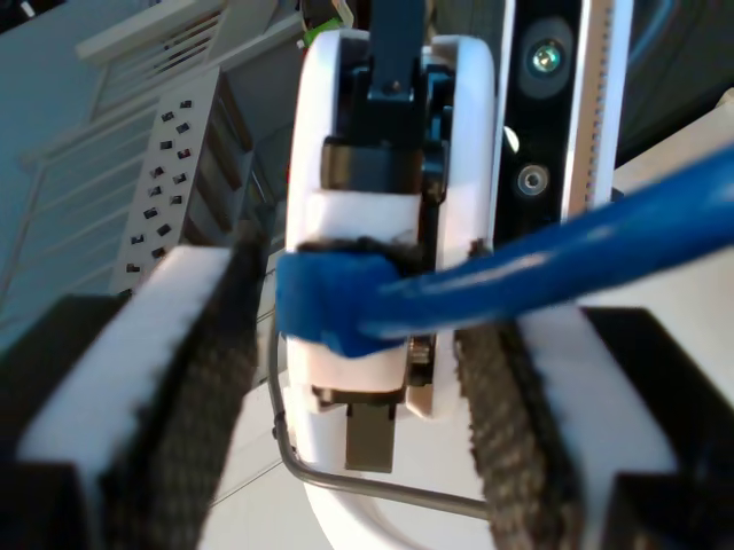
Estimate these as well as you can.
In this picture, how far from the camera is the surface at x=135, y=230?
3.08 meters.
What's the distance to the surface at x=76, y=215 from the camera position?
3.14 meters.
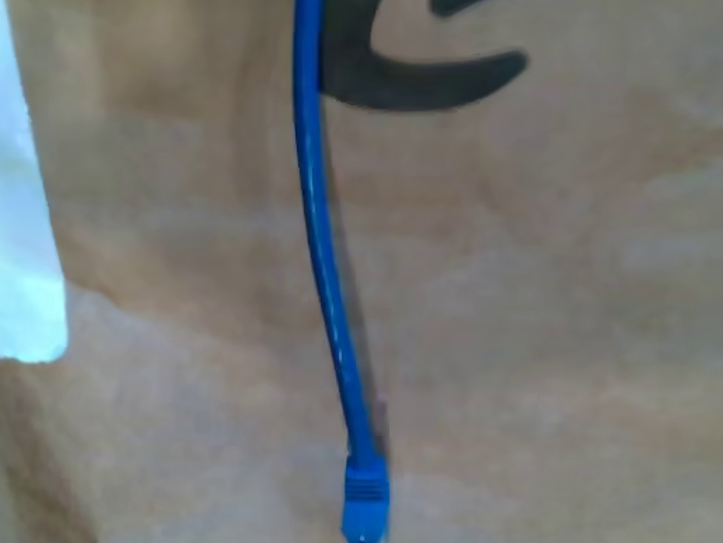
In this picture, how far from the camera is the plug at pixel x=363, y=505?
0.28 meters.
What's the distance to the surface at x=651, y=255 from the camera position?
0.23 meters.
